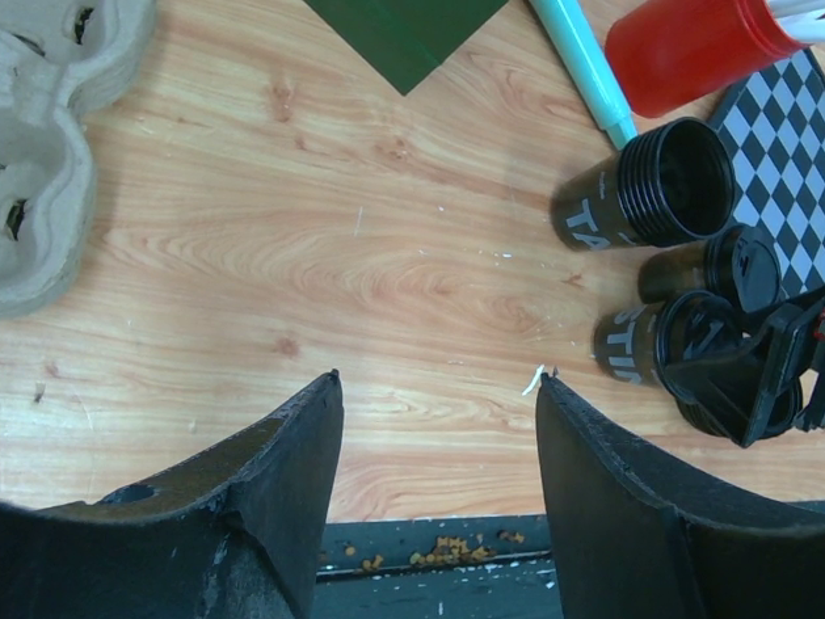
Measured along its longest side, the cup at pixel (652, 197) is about 142 mm.
